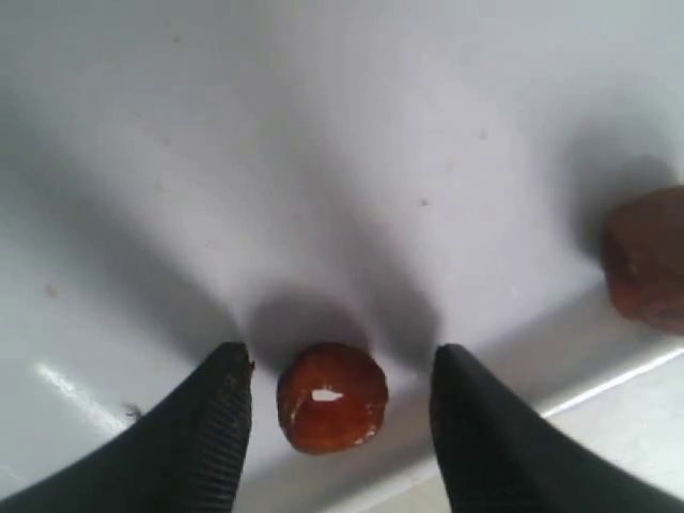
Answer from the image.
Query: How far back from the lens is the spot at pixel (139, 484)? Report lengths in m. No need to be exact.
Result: Close to 0.07m.
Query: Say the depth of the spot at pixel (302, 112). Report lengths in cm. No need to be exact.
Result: About 10cm.
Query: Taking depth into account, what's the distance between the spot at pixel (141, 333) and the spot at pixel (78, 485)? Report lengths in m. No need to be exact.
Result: About 0.06m apart.
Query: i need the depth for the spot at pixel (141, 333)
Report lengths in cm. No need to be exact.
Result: The camera is 12cm from the spot at pixel (141, 333).
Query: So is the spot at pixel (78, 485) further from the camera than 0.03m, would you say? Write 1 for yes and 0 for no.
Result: 1
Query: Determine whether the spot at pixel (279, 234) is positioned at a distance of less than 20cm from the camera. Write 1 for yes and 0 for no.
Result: 1
